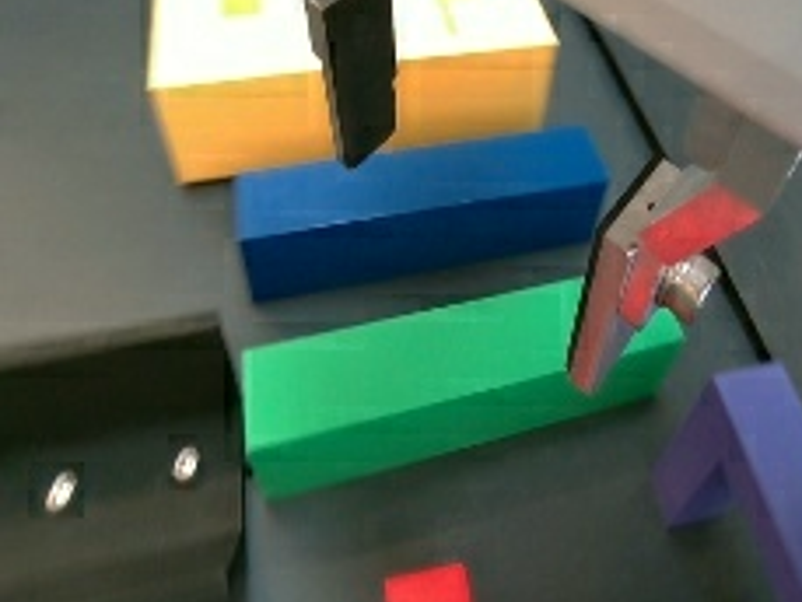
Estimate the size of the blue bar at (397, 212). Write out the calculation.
Actual span ≈ 19.4 cm
Opposite edges: (241, 239), (607, 178)
Span in the image = √((607 − 241)² + (239 − 178)²) = 371 px
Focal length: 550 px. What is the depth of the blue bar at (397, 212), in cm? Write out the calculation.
Depth = focal length × actual span ÷ span in the image = 550 × 19.4 ÷ 371 = 28.8 cm
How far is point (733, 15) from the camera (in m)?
0.06
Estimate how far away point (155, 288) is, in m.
0.29
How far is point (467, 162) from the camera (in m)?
0.30
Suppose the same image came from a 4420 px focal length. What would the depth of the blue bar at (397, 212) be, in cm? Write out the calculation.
Depth = focal length × actual span ÷ span in the image = 4420 × 19.4 ÷ 371 = 231.1 cm
